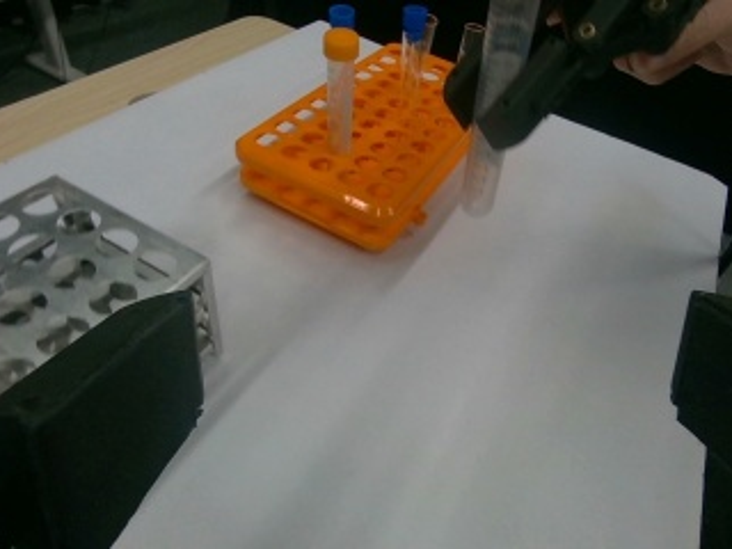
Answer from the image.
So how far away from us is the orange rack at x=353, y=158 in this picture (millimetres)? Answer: Approx. 345 mm
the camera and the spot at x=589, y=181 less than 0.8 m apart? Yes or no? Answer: Yes
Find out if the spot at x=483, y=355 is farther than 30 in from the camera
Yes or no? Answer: No
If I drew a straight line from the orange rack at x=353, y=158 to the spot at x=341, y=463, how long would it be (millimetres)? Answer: Approx. 200 mm
